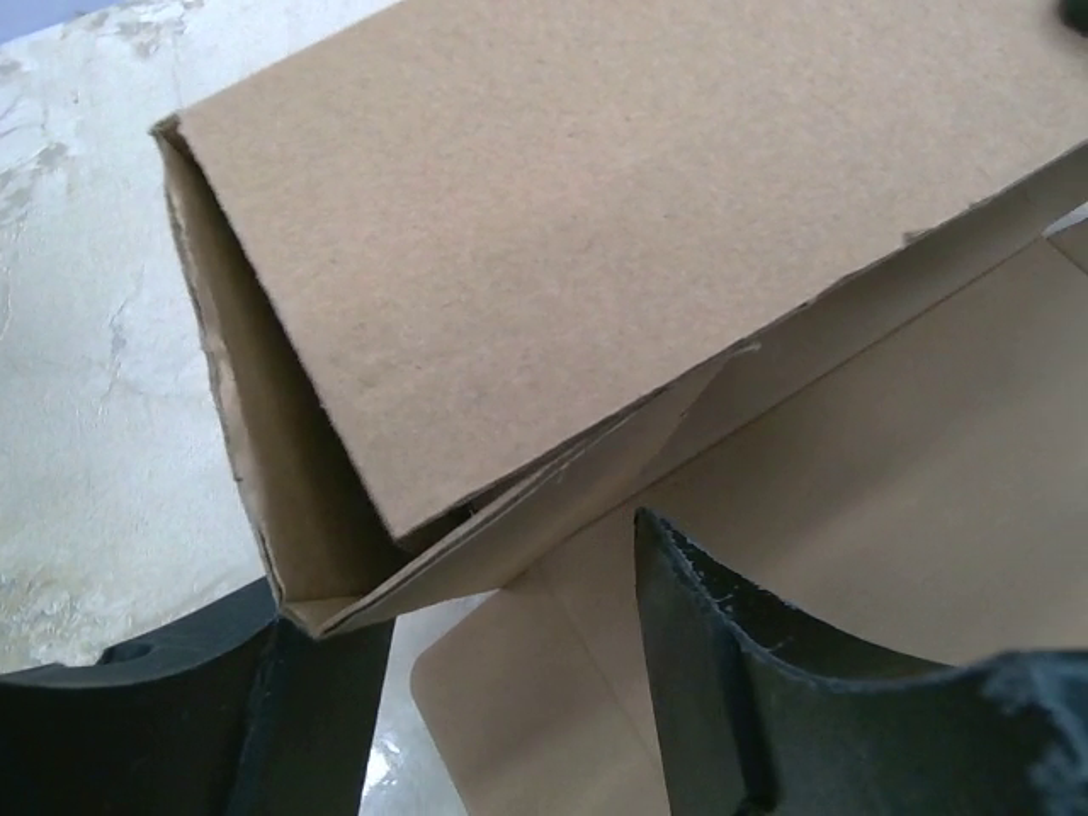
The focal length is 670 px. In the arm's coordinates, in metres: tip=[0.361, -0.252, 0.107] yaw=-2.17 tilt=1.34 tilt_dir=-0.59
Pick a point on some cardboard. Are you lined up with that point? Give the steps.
Cardboard: at (485, 230)
Going straight down, the gripper lands at: (518, 522)
Gap right in the image ≈ 0.002 m
Gap up in the image ≈ 0.002 m
Image right, in the arm's axes = (cos(yaw), sin(yaw)) = (cos(-2.17), sin(-2.17)) = (-0.564, -0.826)
Image up, in the arm's axes = (-sin(yaw), cos(yaw)) = (0.826, -0.564)
Move = gap right × image right + gap up × image up = 0.002 × (-0.564, -0.826) + 0.002 × (0.826, -0.564) = (0.001, -0.003) m
Goal = tip + move = (0.361, -0.252) + (0.001, -0.003) = (0.362, -0.255) m
Length of the move = √(0.001² + (-0.003)²) = 0.003 m
Lined up (within 0.02 m)? 0.003 < 0.02, so yes
